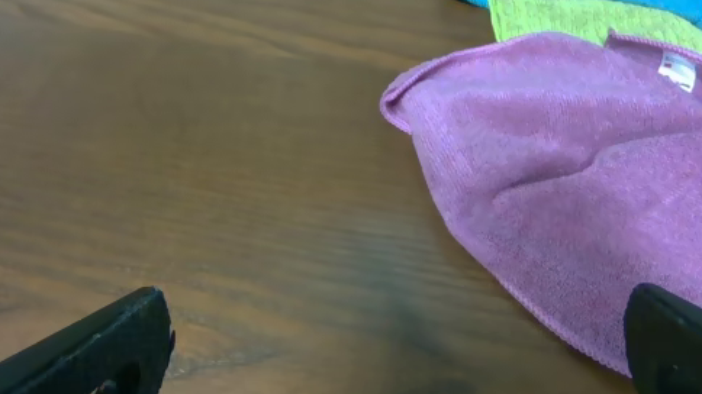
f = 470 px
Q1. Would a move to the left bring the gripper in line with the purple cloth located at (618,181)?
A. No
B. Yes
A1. A

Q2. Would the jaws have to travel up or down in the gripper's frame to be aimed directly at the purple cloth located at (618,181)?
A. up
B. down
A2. B

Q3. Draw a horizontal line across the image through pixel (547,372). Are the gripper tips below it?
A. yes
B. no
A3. B

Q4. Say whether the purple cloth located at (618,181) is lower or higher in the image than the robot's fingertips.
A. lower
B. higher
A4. B

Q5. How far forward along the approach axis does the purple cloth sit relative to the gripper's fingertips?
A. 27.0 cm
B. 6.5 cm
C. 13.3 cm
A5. C

